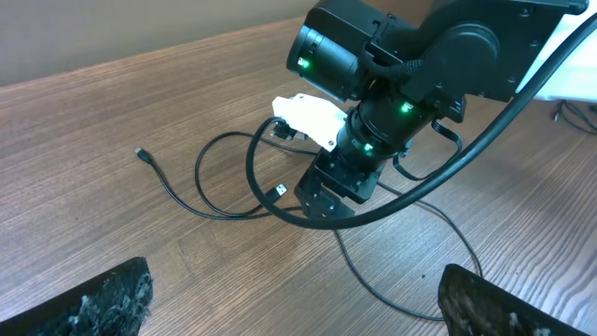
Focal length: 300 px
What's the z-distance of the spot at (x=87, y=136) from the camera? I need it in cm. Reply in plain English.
The estimated depth of the spot at (x=87, y=136) from the camera is 36.4cm.

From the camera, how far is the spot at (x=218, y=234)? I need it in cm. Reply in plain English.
Seen from the camera, the spot at (x=218, y=234) lies at a depth of 34.5cm.

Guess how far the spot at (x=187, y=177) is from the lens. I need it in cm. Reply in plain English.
In this image, the depth of the spot at (x=187, y=177) is roughly 36.9cm.

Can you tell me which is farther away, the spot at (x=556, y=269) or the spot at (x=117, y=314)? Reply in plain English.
Comparing the spot at (x=117, y=314) and the spot at (x=556, y=269), the more distant object is the spot at (x=556, y=269).

